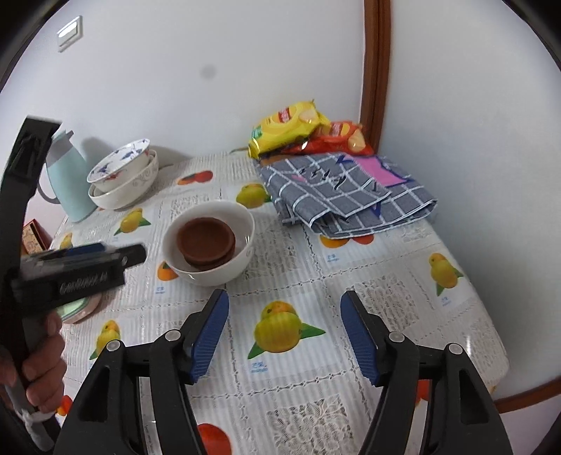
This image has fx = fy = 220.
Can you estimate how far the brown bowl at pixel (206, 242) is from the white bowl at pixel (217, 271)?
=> 0.058 m.
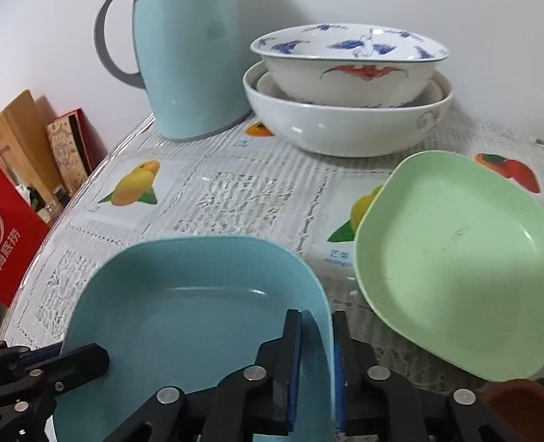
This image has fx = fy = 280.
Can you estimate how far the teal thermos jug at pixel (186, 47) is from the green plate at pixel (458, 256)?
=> 0.304 m.
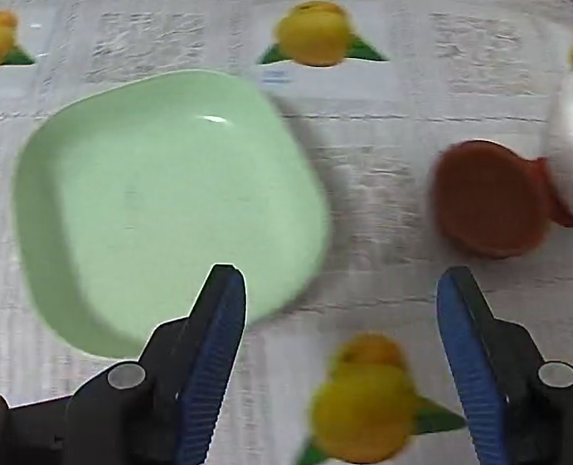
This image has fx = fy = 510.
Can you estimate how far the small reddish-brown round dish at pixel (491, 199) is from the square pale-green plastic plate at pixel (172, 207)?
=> 0.171 m.
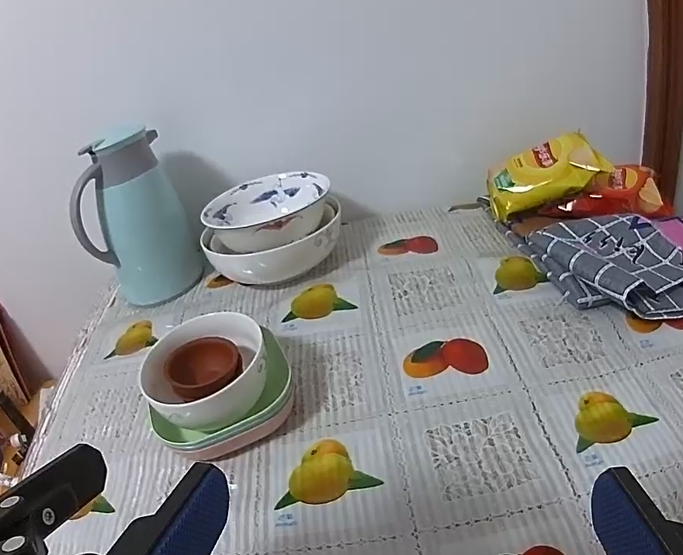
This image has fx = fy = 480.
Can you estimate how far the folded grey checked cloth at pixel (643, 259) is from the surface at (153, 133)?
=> 0.663 m.
